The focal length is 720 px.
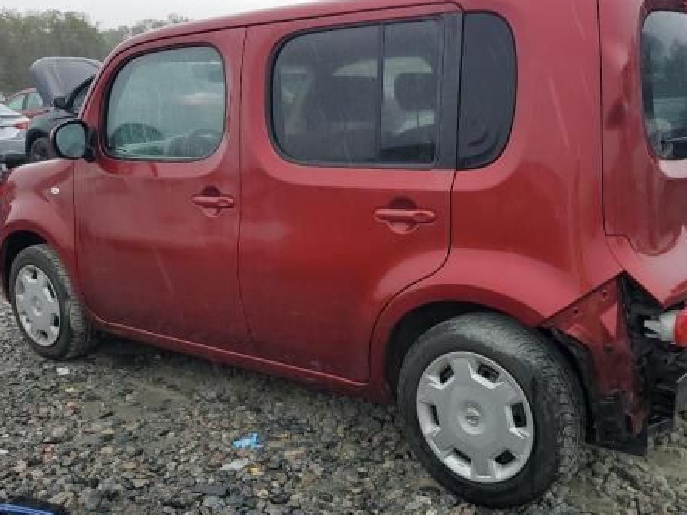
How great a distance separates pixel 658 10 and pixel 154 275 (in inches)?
98.4

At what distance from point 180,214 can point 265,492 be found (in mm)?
1305

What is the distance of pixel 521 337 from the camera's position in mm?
2464

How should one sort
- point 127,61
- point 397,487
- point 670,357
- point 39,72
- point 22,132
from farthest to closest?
1. point 22,132
2. point 39,72
3. point 127,61
4. point 397,487
5. point 670,357

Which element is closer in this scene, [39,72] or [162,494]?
[162,494]

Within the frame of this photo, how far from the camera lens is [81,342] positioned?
4241 mm

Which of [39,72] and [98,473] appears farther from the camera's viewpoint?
[39,72]

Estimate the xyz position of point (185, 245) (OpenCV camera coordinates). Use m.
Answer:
(-0.73, -0.05, 3.38)

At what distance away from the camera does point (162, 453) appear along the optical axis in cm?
326

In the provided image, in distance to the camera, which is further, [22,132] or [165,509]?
[22,132]

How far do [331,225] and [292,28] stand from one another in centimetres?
84

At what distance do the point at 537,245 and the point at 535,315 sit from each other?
9.2 inches

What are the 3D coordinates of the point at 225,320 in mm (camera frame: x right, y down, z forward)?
(-539, 288, 3343)

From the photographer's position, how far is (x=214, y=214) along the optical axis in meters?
3.23

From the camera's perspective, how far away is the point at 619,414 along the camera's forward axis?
2399 millimetres

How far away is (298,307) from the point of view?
3.03 metres

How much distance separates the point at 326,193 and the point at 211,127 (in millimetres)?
742

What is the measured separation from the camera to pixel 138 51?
3633 millimetres

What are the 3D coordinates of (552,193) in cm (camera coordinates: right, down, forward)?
(69, -21, 233)

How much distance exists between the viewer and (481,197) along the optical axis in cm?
247

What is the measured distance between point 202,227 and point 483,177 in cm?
140

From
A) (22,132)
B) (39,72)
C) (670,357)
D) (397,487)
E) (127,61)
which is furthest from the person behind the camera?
(22,132)

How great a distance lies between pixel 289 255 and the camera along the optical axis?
2983 mm
